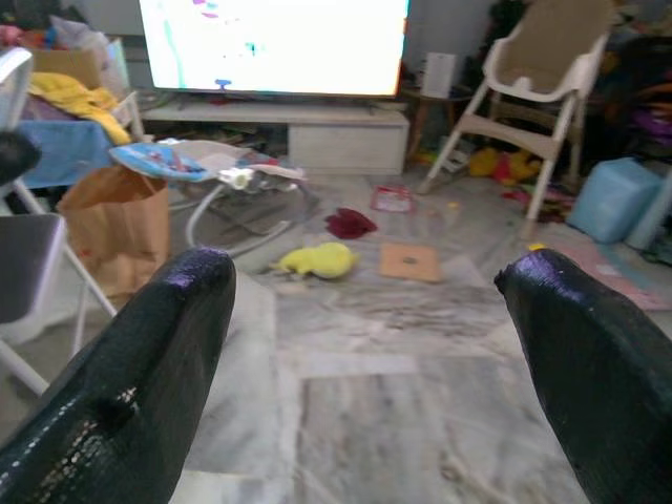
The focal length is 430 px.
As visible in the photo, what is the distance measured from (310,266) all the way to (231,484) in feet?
2.30

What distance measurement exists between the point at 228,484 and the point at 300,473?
14.8cm

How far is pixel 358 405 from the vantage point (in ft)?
3.39

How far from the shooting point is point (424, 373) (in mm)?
1128

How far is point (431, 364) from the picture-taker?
1154 mm

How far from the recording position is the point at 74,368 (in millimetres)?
61

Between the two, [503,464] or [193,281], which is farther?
[503,464]

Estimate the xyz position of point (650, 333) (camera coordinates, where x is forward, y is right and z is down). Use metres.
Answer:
(0.065, 0.048, 0.013)

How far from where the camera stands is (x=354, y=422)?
99.6cm

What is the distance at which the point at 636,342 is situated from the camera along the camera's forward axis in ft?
0.21

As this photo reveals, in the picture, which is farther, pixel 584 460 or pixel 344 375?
pixel 344 375

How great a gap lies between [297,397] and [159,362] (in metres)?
1.05

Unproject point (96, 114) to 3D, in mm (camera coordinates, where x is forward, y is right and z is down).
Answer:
(1423, -801, -435)

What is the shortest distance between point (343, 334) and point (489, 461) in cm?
48.3

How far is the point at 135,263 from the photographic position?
4.153 feet

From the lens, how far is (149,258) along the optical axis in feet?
4.18

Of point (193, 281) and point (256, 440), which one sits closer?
point (193, 281)
